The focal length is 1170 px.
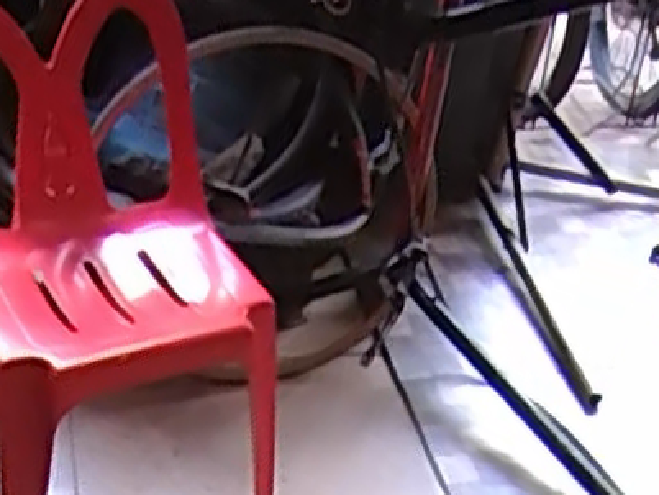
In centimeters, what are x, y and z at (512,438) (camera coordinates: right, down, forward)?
(32.3, 33.8, 205.4)

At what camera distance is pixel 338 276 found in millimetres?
2315

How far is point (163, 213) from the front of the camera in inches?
71.43

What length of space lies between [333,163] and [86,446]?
2.227 feet

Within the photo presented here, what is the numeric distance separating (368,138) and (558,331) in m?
0.56

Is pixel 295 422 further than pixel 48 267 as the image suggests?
Yes

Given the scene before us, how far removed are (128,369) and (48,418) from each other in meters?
0.12

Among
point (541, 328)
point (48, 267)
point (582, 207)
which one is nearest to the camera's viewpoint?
point (48, 267)

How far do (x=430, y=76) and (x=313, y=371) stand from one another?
0.59m

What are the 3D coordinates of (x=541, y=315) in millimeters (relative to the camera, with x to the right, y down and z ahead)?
(432, 139, 2368)

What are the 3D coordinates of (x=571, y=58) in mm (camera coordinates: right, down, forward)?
(592, -463, 2855)

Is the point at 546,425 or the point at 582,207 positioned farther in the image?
the point at 582,207

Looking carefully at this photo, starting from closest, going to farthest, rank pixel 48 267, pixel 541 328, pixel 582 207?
pixel 48 267 → pixel 541 328 → pixel 582 207

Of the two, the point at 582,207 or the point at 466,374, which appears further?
the point at 582,207

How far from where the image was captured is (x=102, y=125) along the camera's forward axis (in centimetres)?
204.9

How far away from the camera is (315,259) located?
227.7 cm

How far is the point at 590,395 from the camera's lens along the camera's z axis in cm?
216.6

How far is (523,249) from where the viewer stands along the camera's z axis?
8.079ft

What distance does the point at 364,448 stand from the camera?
201.2cm

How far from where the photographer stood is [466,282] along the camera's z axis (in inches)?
96.74

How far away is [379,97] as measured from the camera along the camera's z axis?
2077 millimetres

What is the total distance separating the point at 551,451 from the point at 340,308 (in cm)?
49.6

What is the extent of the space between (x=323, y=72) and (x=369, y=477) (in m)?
0.75
